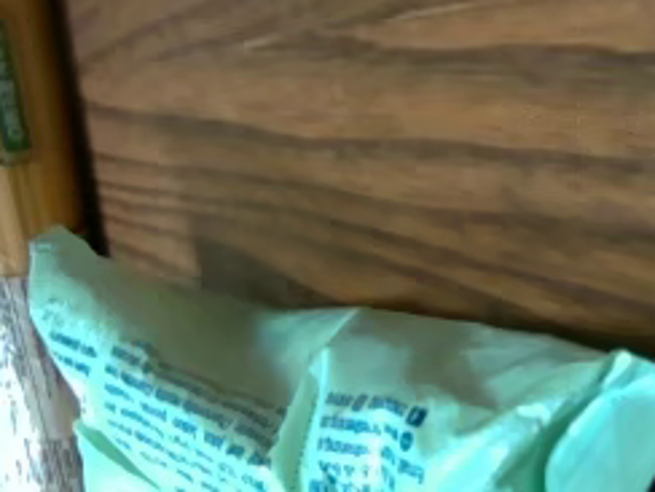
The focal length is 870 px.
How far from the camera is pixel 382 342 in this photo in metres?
0.100

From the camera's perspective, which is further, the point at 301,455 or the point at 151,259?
the point at 151,259

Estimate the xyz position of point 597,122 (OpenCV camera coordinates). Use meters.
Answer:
(0.023, -0.011, 0.074)

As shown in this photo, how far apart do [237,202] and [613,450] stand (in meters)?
0.090

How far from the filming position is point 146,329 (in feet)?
0.423

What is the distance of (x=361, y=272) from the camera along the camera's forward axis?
0.383 ft

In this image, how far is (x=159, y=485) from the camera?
12.7 centimetres

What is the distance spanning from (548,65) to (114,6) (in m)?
0.116

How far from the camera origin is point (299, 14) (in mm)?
115

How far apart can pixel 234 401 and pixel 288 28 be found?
0.160 feet

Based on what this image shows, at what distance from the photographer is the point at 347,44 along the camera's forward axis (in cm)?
10.7

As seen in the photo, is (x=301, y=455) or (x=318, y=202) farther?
(x=318, y=202)

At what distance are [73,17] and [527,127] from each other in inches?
5.55

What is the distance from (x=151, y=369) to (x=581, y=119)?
0.072 m

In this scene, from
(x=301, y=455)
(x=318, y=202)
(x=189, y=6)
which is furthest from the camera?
(x=189, y=6)

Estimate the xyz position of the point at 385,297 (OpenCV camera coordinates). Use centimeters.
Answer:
(0.8, 0.7, 11.3)

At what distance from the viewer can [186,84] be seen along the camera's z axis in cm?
15.3

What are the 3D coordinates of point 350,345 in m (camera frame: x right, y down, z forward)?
(0.003, 0.012, 0.104)

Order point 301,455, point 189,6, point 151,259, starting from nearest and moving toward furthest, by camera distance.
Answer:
point 301,455
point 189,6
point 151,259

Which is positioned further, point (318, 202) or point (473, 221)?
point (318, 202)

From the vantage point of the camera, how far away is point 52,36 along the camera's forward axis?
21.1cm

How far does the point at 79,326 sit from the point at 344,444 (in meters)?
0.058

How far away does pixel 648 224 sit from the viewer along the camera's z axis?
7.1cm
